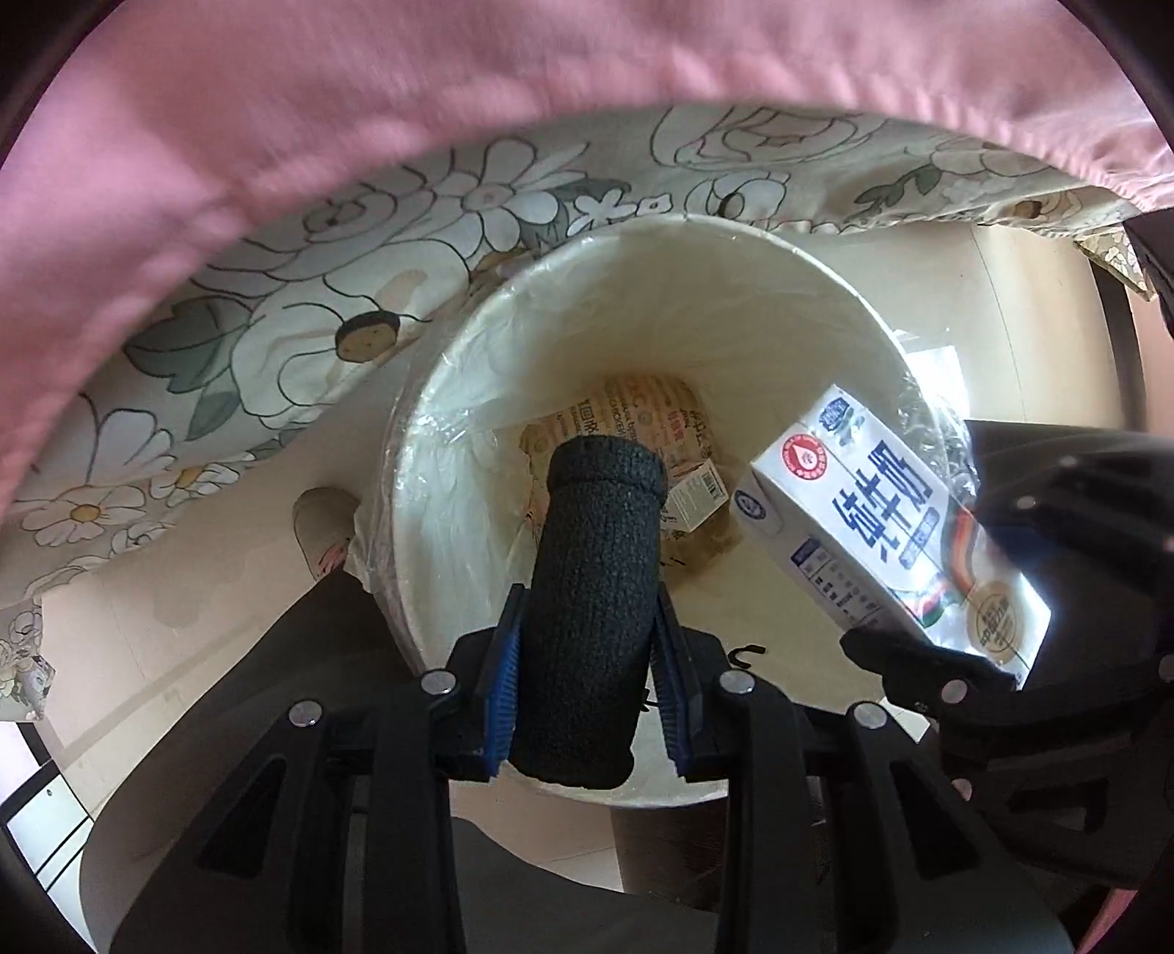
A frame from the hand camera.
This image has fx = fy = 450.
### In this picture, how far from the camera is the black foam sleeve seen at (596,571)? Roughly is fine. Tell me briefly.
Close to 10 cm.

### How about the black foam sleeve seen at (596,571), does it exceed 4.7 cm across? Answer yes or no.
No.

